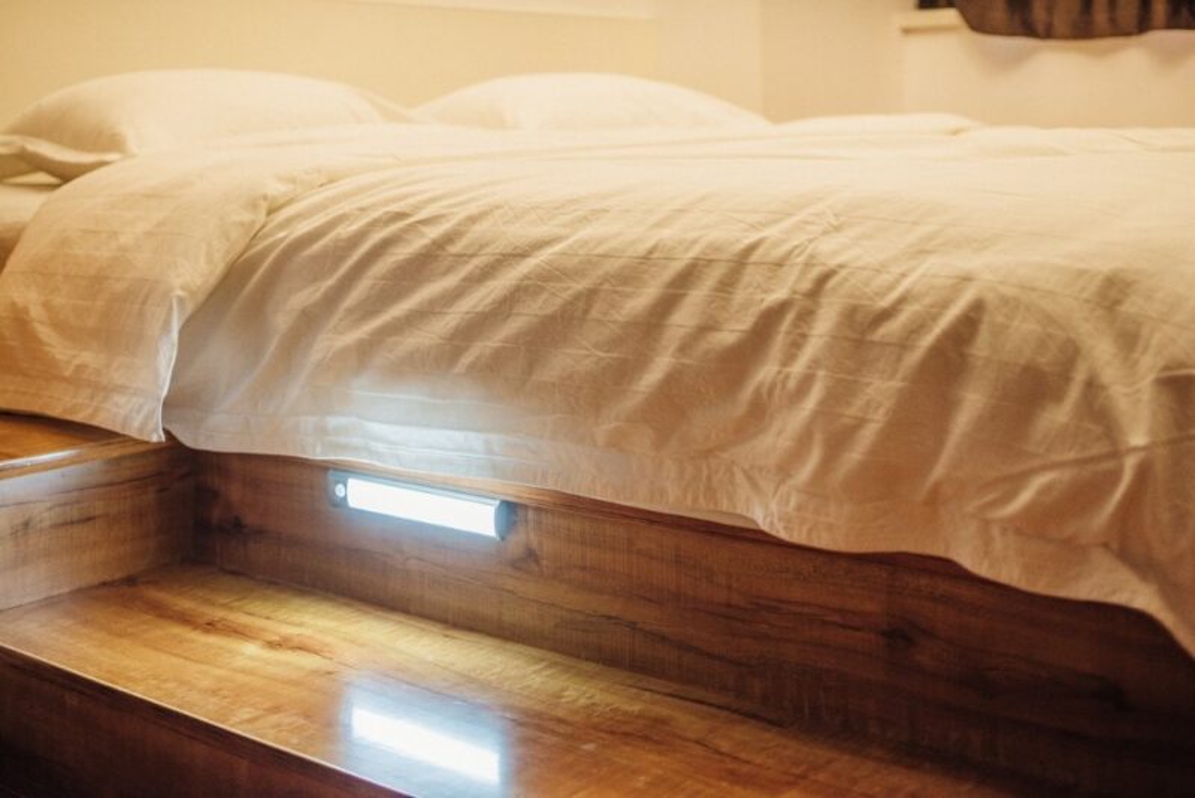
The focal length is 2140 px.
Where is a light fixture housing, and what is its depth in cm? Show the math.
Pixel: (421, 504)
Endpoints: (329, 486), (513, 522)
Span in pixels = sqrt((513 - 329)**2 + (522 - 486)**2) = 187 px
Actual span ~ 20.3 cm
Depth = focal length * actual span / span in pixels = 2140 * 20.3 / 187 = 232.3 cm
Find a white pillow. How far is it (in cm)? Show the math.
Pixel: (583, 103)
Endpoints: (416, 109), (765, 121)
Span in pixels = sqrt((765 - 416)**2 + (121 - 109)**2) = 349 px
Actual span ~ 59.0 cm
Depth = focal length * actual span / span in pixels = 2140 * 59.0 / 349 = 361.8 cm
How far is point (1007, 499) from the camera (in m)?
1.93
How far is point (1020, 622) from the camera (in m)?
2.00
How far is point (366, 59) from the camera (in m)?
3.83
